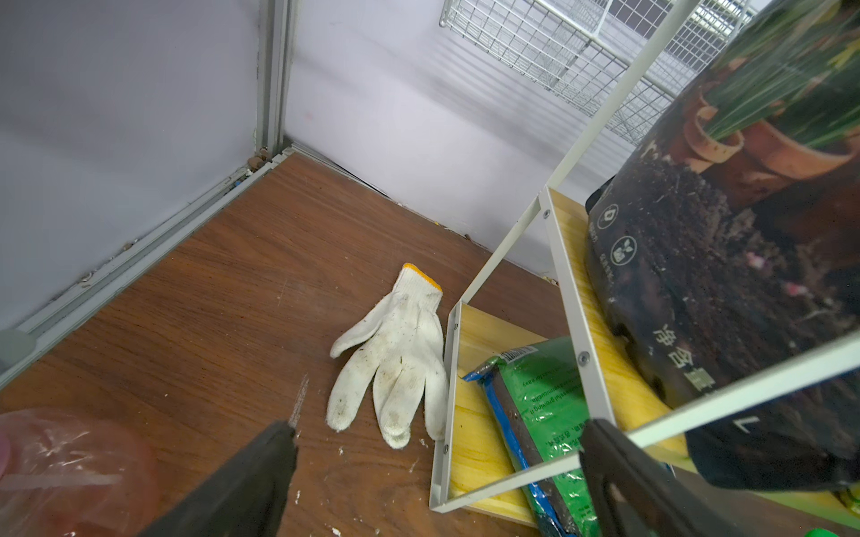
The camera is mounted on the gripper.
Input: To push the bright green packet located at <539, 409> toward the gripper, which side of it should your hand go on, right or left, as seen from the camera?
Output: Right.
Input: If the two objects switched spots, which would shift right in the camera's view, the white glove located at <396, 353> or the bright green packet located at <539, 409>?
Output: The white glove.
